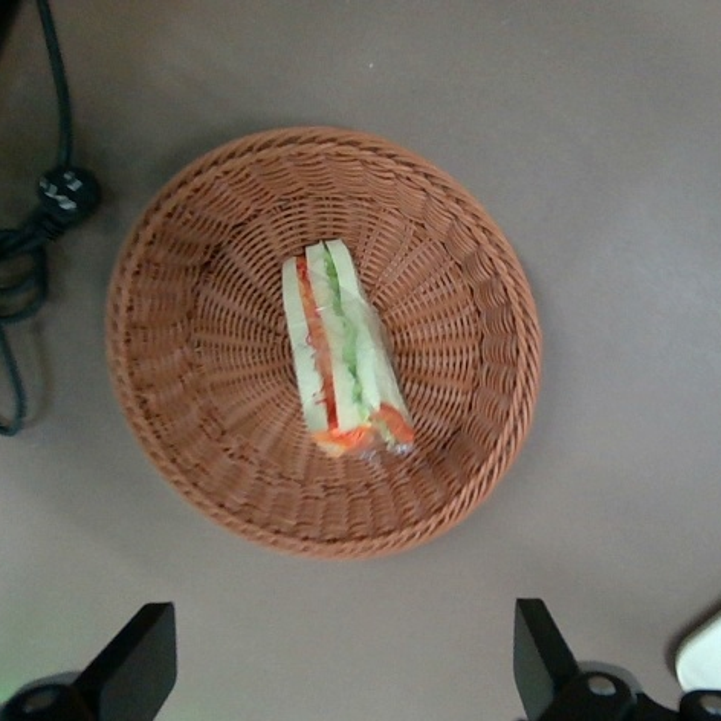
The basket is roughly 29.6 centimeters across.
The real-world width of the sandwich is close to 6.0 centimeters.
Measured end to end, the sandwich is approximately 14.3 centimeters.
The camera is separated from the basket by 42.4 centimeters.
